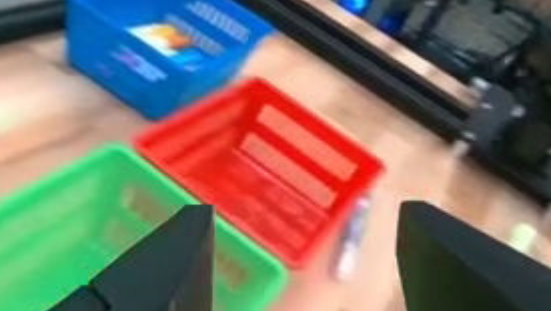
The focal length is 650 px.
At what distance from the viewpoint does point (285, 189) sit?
469 mm

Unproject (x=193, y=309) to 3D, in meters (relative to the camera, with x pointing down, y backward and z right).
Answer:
(0.020, -0.085, -0.011)

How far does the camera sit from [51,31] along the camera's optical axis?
49.6 cm

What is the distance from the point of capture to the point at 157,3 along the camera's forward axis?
56.0 centimetres

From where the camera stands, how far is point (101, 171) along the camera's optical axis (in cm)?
32.7

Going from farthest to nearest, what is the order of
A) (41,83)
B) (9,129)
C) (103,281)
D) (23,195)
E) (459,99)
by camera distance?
(459,99) → (41,83) → (9,129) → (23,195) → (103,281)

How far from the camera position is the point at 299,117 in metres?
0.46

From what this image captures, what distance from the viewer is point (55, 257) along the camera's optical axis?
1.063 feet

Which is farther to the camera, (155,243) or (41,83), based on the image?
(41,83)

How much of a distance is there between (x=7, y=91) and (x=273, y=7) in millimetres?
362

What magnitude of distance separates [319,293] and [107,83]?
21.2 cm

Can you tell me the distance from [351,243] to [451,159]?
23.6 centimetres

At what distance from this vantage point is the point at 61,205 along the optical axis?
0.31 metres

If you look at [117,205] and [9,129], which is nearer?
[117,205]

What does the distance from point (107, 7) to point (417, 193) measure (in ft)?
0.97

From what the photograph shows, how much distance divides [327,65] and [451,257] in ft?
2.01

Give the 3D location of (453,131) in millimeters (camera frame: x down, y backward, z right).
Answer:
(-25, -660, 179)

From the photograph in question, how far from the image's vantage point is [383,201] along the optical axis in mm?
523

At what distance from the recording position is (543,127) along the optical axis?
2.057ft

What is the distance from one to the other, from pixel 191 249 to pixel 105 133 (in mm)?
363

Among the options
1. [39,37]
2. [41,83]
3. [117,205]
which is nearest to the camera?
[117,205]

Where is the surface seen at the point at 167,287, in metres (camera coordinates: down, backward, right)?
(0.015, -0.074, -0.012)

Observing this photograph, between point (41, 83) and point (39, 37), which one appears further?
point (39, 37)
